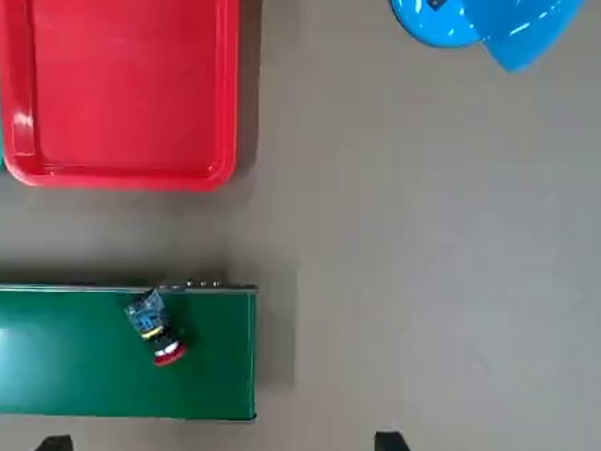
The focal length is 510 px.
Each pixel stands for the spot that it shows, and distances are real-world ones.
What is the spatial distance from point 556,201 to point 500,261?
0.094 metres

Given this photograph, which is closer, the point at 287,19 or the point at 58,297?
the point at 58,297

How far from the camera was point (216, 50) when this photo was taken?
0.577 meters

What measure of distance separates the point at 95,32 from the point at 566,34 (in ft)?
1.731

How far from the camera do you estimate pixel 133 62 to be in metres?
0.574

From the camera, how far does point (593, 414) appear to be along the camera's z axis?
0.674 meters

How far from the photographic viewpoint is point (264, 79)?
59.1 centimetres

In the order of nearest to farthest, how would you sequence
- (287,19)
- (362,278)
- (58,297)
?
(58,297) → (287,19) → (362,278)

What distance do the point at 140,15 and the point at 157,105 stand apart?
10.0 centimetres

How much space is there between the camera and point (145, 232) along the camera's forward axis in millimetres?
603

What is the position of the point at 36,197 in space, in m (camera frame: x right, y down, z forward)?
(-0.317, -0.033, 0.588)

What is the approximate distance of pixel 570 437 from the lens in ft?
2.219

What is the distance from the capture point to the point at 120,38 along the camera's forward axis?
57.0cm

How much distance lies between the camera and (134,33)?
57.0 centimetres

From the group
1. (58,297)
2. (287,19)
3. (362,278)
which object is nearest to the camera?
(58,297)

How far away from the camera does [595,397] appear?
2.201 feet

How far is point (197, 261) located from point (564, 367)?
1.582 ft

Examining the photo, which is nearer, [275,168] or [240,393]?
[240,393]

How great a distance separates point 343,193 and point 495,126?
189mm

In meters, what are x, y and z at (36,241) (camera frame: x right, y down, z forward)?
(-0.322, 0.019, 0.594)

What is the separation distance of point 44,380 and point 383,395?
0.414m

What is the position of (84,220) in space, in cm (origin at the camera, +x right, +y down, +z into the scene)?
(-26.0, -0.6, 59.5)

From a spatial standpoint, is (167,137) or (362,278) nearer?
(167,137)
